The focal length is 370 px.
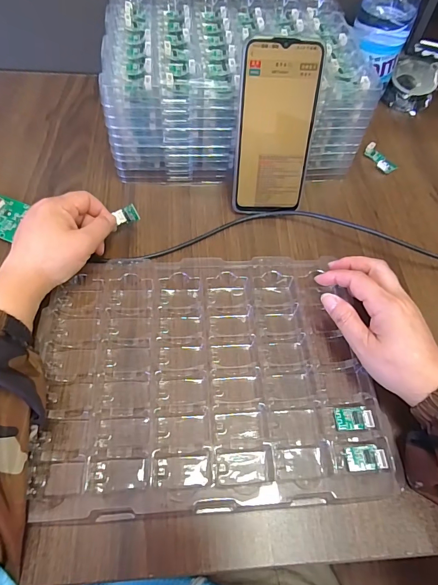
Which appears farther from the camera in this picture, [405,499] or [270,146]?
[270,146]

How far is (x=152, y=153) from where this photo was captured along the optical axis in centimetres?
42.4

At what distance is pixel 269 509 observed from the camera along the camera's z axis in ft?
0.876

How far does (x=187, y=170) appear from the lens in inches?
16.87

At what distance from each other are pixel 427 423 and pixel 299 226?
0.752 ft

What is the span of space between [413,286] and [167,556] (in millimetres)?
327

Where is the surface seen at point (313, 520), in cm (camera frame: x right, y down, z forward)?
(6.8, 16.4, 26.5)

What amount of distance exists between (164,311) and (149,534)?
0.173 metres

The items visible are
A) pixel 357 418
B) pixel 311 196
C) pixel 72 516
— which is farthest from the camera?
pixel 311 196

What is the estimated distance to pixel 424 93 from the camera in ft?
1.723

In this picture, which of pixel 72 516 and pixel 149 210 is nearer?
pixel 72 516

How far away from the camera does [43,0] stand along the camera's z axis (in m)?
0.564

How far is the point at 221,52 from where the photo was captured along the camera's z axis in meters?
0.399

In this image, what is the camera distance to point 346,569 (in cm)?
86.4

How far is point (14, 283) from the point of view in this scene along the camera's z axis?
0.287m

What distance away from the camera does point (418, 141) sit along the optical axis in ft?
1.650

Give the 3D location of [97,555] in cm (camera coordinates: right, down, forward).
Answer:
(-8.1, 17.5, 24.4)

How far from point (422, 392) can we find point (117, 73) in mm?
396

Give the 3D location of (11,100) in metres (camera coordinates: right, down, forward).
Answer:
(-0.274, -0.253, 0.484)

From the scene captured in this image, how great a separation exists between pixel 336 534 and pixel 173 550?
116mm

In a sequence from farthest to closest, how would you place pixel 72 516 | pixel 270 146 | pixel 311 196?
1. pixel 311 196
2. pixel 270 146
3. pixel 72 516

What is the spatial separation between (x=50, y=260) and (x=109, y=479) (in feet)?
0.577

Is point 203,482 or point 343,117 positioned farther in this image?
point 343,117
